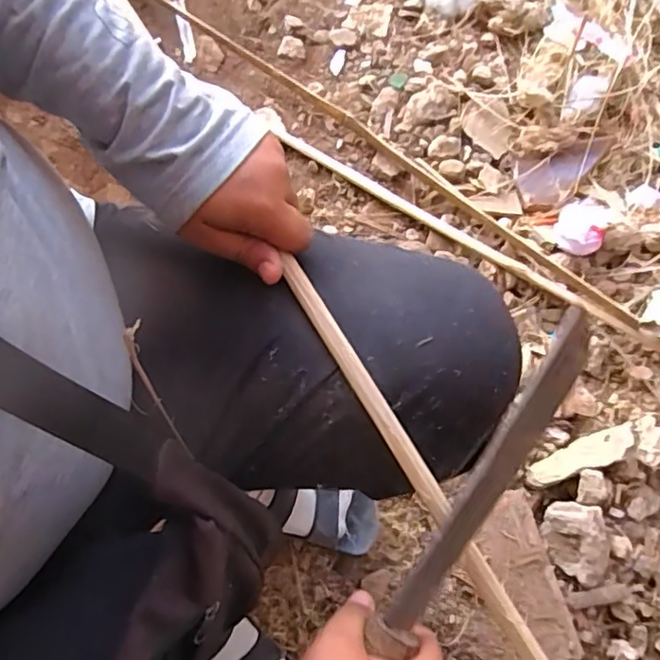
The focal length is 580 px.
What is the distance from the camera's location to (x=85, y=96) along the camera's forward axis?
337 mm

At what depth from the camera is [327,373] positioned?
15.34 inches

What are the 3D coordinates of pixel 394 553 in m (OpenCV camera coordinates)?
(0.076, 0.279, 0.728)

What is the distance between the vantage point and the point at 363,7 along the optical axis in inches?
36.63

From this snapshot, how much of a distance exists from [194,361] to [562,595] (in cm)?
58.1

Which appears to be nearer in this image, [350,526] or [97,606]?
[97,606]

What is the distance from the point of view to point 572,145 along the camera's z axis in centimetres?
88.8

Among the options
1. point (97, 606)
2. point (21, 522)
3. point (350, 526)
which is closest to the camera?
point (21, 522)

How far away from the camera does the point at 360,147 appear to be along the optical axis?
2.805 feet

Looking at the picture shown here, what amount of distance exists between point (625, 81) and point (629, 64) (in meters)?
0.027

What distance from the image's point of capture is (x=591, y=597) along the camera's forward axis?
0.725 meters

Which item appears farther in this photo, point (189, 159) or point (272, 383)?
point (272, 383)

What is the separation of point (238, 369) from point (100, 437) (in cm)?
16.8

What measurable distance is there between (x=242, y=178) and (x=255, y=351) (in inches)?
4.47

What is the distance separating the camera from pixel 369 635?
34.6 centimetres

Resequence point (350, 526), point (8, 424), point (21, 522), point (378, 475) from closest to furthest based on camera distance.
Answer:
1. point (8, 424)
2. point (21, 522)
3. point (378, 475)
4. point (350, 526)

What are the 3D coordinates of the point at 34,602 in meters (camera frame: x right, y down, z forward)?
(-0.178, 0.164, 0.328)

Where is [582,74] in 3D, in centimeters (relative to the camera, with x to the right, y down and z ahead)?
(35.7, -36.5, 89.4)

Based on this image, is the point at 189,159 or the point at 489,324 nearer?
the point at 189,159

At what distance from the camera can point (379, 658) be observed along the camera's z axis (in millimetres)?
335

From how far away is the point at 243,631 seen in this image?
63.8 cm

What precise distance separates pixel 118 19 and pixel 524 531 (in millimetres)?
694

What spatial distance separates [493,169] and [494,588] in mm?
660
